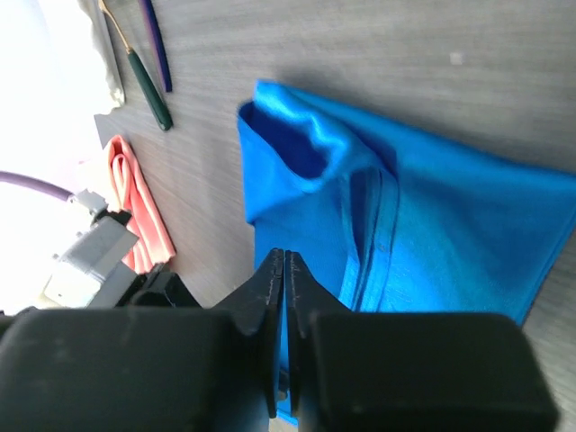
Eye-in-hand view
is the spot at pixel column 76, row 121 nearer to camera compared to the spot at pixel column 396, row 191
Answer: No
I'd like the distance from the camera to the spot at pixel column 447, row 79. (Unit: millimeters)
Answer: Around 116 mm.
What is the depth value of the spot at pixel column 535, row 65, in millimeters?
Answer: That's 96 mm.
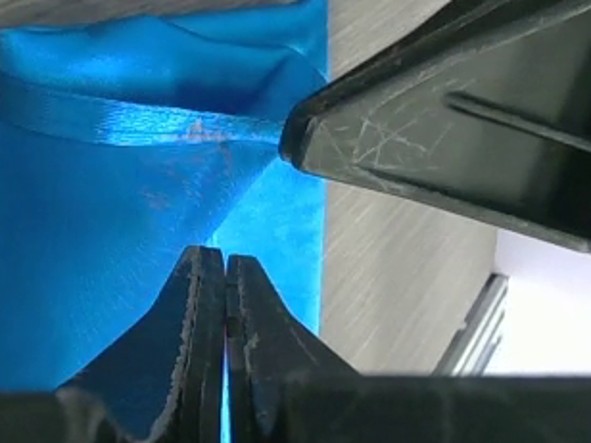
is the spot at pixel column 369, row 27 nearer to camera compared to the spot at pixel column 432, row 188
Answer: No
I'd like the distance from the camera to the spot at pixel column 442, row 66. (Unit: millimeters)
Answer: Around 161 mm.
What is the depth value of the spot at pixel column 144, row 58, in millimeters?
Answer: That's 177 mm.
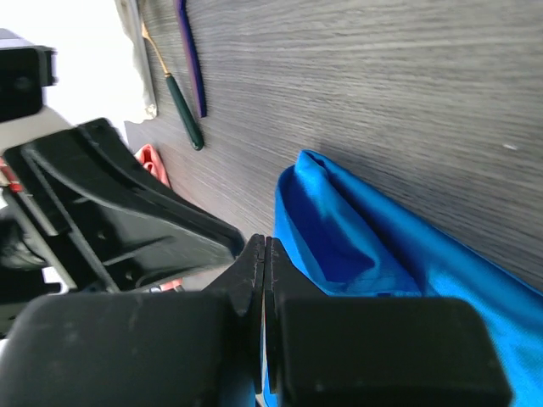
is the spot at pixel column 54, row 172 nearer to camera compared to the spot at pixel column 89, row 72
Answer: Yes
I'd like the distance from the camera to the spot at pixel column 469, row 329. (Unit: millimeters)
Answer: Around 33 mm.
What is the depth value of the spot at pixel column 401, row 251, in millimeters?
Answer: That's 150 mm.
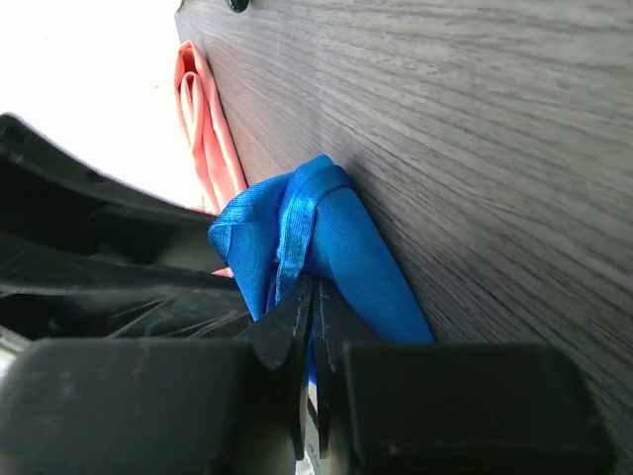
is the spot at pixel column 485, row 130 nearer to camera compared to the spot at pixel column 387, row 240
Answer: Yes
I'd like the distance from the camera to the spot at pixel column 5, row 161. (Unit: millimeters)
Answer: Around 150 mm.
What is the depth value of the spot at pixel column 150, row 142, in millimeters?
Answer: That's 641 mm.
